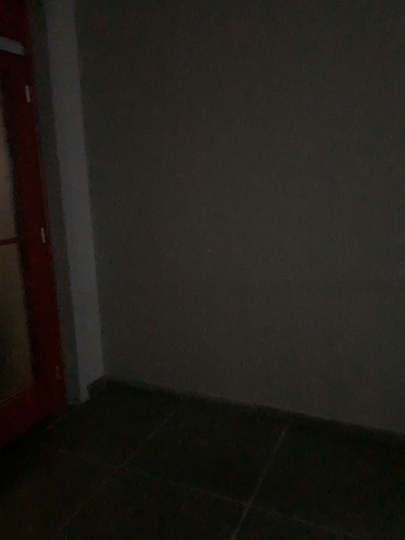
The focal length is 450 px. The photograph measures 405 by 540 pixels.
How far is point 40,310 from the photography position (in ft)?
8.69

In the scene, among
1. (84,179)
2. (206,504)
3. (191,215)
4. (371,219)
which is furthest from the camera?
(84,179)

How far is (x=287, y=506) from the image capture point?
1920 millimetres

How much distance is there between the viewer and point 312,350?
2.47 metres

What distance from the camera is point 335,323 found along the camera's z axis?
2.38 metres

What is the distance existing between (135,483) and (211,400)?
81 centimetres

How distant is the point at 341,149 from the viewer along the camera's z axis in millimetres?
2195

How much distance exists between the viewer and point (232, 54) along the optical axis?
2.33 meters

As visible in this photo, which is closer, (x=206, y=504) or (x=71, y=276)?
(x=206, y=504)

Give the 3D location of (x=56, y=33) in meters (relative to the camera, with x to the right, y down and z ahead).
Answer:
(-0.83, -1.31, 2.55)

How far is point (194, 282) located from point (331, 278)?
0.81m

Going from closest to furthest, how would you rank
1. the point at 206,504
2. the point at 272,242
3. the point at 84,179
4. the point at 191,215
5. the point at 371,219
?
the point at 206,504, the point at 371,219, the point at 272,242, the point at 191,215, the point at 84,179

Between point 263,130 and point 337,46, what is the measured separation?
1.68ft

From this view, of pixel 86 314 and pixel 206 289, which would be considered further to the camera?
pixel 86 314

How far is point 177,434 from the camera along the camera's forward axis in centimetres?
247

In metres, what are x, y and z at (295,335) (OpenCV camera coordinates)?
(0.52, 0.40, 2.49)

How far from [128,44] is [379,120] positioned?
4.81 ft

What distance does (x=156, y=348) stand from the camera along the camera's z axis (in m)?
2.92

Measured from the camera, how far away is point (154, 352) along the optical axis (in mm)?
2934

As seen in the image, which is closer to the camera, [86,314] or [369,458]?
[369,458]

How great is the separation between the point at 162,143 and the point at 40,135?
2.28 ft

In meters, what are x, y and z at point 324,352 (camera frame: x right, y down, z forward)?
(0.67, 0.48, 2.44)

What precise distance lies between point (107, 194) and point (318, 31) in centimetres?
151
